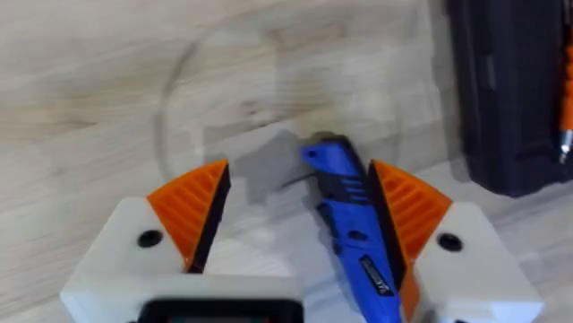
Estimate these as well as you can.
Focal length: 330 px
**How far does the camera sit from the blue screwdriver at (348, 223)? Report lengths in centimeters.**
It's 28.8 centimeters away.

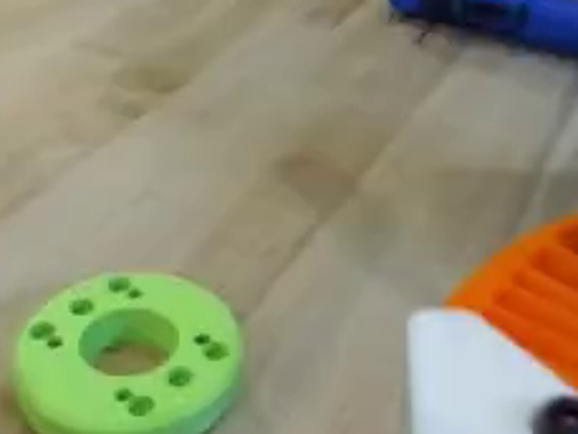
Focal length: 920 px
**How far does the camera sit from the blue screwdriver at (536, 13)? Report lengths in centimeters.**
It's 62.6 centimeters away.

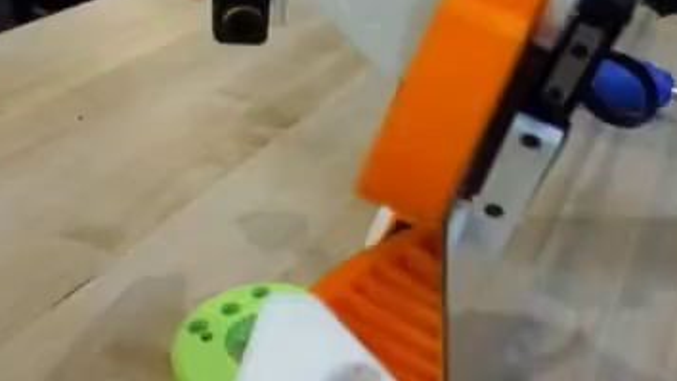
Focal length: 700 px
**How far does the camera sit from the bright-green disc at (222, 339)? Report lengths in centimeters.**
It's 35.9 centimeters away.

